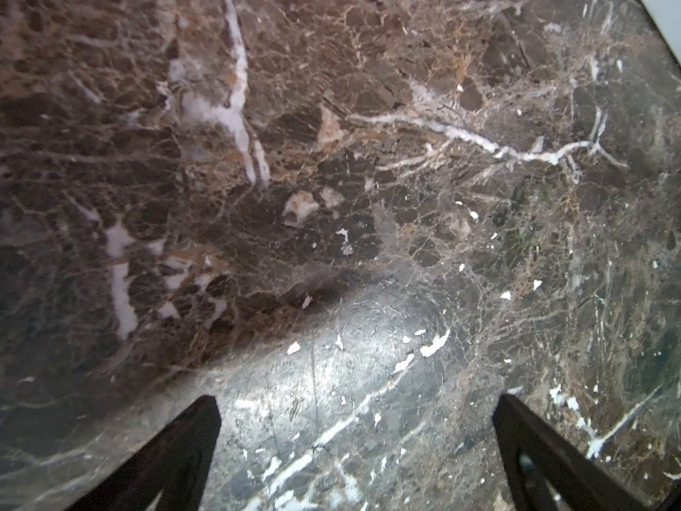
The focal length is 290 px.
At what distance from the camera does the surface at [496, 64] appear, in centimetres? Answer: 15.0 cm
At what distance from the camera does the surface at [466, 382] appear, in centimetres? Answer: 16.5 cm
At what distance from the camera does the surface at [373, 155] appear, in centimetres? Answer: 13.1 cm
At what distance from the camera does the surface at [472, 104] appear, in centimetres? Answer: 14.8 cm
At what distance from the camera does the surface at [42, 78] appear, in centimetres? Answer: 9.3 cm
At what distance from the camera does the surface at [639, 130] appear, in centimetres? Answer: 20.1 cm
